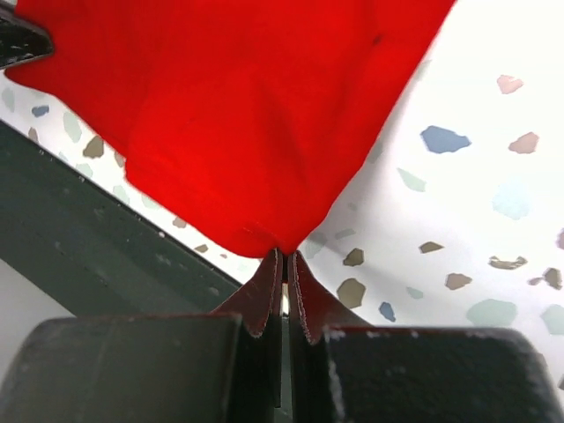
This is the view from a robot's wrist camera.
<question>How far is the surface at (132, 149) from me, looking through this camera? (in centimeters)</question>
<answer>approximately 18.9 centimeters</answer>
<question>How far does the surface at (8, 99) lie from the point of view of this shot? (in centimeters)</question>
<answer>approximately 22.5 centimeters</answer>
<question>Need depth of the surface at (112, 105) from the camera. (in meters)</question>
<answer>approximately 0.189 meters</answer>
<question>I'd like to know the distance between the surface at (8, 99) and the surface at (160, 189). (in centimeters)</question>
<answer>approximately 13.1 centimeters</answer>
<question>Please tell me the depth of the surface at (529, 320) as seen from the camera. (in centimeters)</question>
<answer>approximately 15.5 centimeters</answer>
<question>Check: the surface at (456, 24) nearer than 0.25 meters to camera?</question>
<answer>yes</answer>
